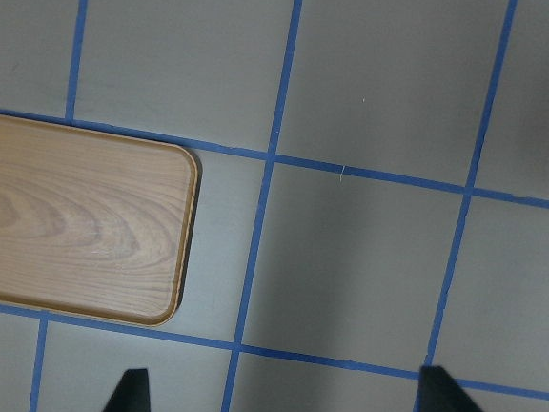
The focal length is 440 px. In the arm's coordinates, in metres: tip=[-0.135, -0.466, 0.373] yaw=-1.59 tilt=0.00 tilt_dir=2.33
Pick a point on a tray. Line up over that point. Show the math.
Tray: at (67, 219)
Spot straight below the gripper: (257, 232)
Offset right in the picture ≈ -0.229 m
Offset up in the picture ≈ 0.017 m
Picture right, in the arm's axes = (cos(yaw), sin(yaw)) = (cos(-1.59), sin(-1.59)) = (-0.019, -1.000)
Picture up, in the arm's axes = (-sin(yaw), cos(yaw)) = (1.000, -0.019)
Move = offset right * picture right + offset up * picture up = -0.229 * (-0.019, -1.000) + 0.017 * (1.000, -0.019) = (0.021, 0.229) m
New position = tip + move = (-0.135, -0.466) + (0.021, 0.229) = (-0.114, -0.237) m
Distance to move = sqrt(0.021^2 + 0.229^2) = 0.230 m
Lined up before moving (within 0.02 m)? 0.230 >= 0.02, so no
